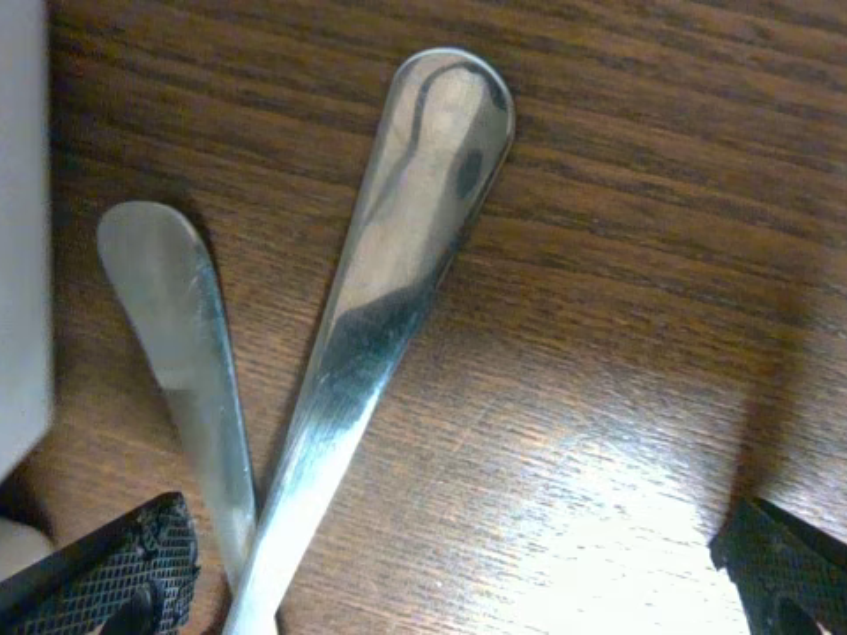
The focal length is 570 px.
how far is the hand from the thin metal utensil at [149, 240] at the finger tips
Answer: about 69 mm
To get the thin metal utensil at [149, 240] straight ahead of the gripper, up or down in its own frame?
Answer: up
